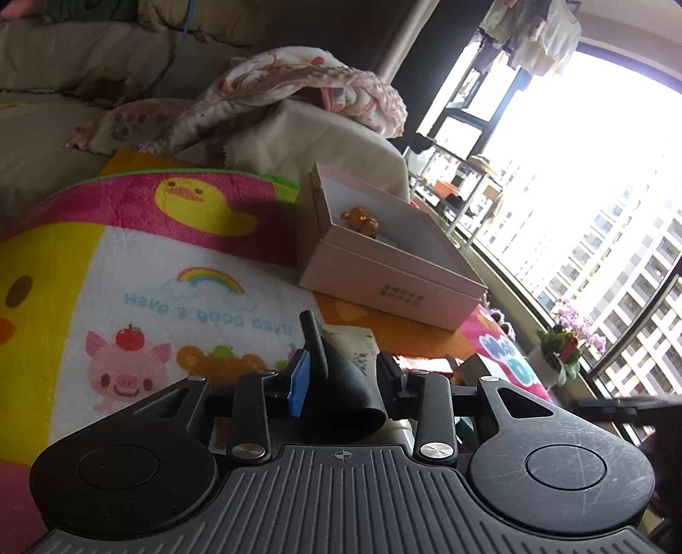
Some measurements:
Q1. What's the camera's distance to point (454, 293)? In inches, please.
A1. 13.0 inches

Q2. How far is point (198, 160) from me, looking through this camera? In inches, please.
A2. 17.3 inches

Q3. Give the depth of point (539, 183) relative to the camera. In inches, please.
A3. 85.2 inches

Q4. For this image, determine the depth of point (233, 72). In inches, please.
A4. 17.3 inches

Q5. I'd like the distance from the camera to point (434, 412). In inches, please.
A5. 3.0 inches

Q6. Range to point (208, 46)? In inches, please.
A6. 29.4 inches

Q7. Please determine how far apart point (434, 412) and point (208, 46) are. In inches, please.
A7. 44.2 inches

